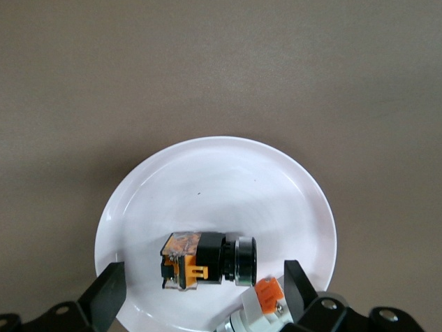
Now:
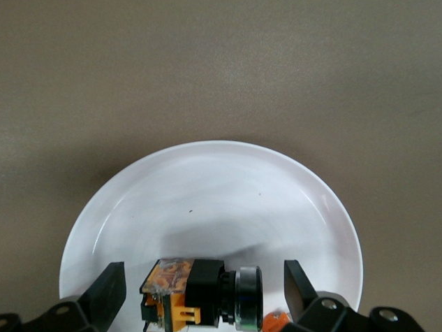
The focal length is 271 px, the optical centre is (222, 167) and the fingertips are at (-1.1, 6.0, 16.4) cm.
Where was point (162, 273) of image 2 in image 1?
[176, 242]
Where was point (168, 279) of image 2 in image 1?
[182, 246]
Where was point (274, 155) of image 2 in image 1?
[267, 149]
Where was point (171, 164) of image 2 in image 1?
[183, 155]
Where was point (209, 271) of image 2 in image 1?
[214, 240]
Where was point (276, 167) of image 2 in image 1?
[268, 158]
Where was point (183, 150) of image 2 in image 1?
[193, 144]
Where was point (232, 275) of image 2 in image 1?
[233, 243]
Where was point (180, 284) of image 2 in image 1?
[192, 249]
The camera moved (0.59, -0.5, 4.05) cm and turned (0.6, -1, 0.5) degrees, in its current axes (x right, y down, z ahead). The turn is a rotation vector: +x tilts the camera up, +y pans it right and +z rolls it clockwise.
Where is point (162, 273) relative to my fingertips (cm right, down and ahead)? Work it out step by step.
Match in image 1: (176, 242)
Lens distortion: small
Corrected for the turn = (176, 242) rotated by (-0.6, 1, -0.5) degrees = (181, 245)
Disparity in y = 245 - 273 = -28 px
Pixels from centre = 245 - 167 = 78 px
Depth = (focal length · move down - pixels from centre · move ahead) / disparity = (271 · (-0.5) - 78 · 4.05) / (-28) = (-135.5 - 315.9) / (-28) = -451.4 / (-28) = 16.1 cm
Right of the camera = (x - centre x) · depth / focal length = (162 - 222) · 16.1 / 271 = -3.6 cm
Down from the camera = (y - centre y) · depth / focal length = (273 - 167) · 16.1 / 271 = 6.3 cm
Offset = (right, down, depth) - fingertips = (-3.6, 6.3, 16.1) - (-1.1, 6.0, 16.4) = (-2.5, 0.3, -0.3) cm
Would the fingertips close on that exact spot? maybe
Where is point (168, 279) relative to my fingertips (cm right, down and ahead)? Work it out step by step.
Match in image 1: (182, 246)
Lens distortion: small
Corrected for the turn = (182, 246) rotated by (-0.6, 1, -0.5) degrees = (187, 249)
Disparity in y = 249 - 279 = -30 px
Pixels from centre = 249 - 167 = 82 px
Depth = (focal length · move down - pixels from centre · move ahead) / disparity = (271 · (-0.5) - 82 · 4.05) / (-30) = (-135.5 - 332.1) / (-30) = -467.6 / (-30) = 15.6 cm
Right of the camera = (x - centre x) · depth / focal length = (168 - 222) · 15.6 / 271 = -3.1 cm
Down from the camera = (y - centre y) · depth / focal length = (279 - 167) · 15.6 / 271 = 6.4 cm
Offset = (right, down, depth) - fingertips = (-3.1, 6.4, 15.6) - (-1.1, 6.0, 16.4) = (-2.0, 0.4, -0.8) cm
Would the fingertips close on that exact spot? maybe
